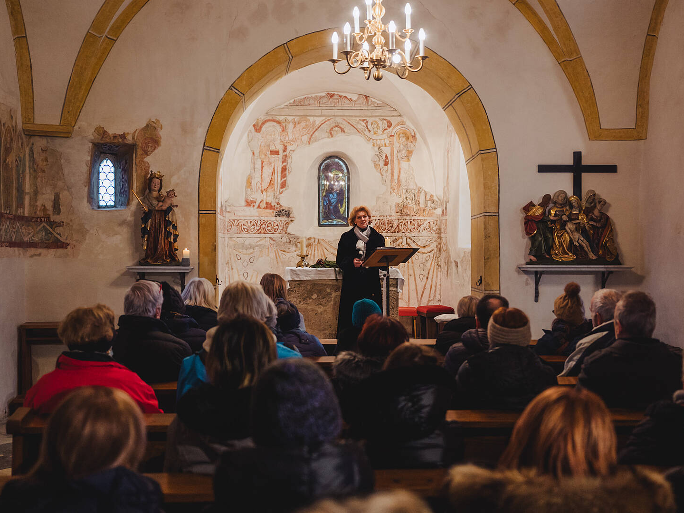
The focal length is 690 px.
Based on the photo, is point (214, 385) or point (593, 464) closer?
point (593, 464)

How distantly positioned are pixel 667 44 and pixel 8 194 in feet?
22.7

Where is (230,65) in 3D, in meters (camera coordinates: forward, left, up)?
(7.69, 1.24, 2.12)

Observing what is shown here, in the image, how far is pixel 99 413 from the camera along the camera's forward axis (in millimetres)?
1667

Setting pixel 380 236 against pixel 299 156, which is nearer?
pixel 380 236

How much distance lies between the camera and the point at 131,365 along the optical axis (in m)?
4.09

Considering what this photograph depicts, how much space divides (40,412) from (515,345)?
224 cm

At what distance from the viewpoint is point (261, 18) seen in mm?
7696

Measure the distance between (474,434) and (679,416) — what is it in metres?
0.96

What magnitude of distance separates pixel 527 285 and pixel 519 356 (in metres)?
4.67

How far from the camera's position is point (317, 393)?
1769 millimetres

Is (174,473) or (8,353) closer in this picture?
(174,473)

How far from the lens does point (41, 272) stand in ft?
24.5

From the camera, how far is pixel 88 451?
5.46ft

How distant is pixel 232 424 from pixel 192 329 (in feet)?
7.42

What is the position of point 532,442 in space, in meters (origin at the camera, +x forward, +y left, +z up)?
(1.58, -0.44, -0.44)

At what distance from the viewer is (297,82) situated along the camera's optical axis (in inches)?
498

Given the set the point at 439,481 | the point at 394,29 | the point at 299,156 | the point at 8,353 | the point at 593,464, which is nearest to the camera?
the point at 593,464

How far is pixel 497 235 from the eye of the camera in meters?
7.66

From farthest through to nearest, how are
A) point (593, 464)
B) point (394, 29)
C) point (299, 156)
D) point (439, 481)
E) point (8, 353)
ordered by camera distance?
point (299, 156) > point (8, 353) > point (394, 29) > point (439, 481) > point (593, 464)

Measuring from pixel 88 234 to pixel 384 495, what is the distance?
7.05 m

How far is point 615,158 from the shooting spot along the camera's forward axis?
300 inches

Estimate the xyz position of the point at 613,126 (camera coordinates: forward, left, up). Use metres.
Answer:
(7.61, -3.06, 1.47)
